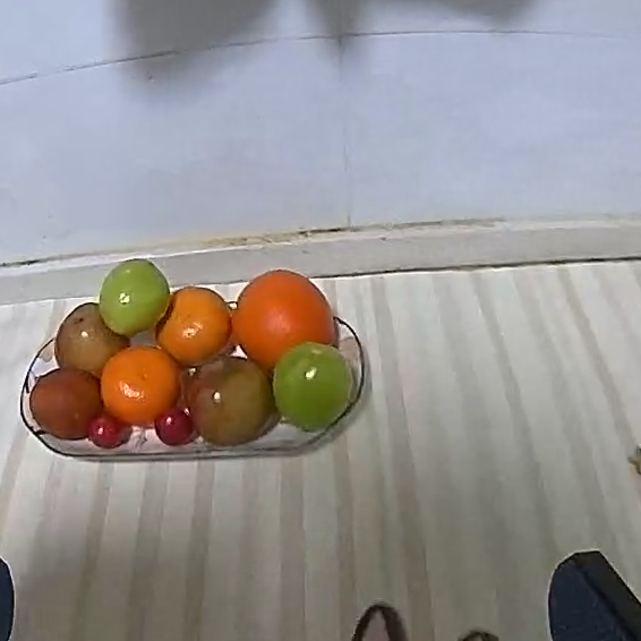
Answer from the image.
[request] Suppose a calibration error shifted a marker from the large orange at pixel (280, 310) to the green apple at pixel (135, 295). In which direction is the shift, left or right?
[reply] left
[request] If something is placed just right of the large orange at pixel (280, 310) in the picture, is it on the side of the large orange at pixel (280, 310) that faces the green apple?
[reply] no
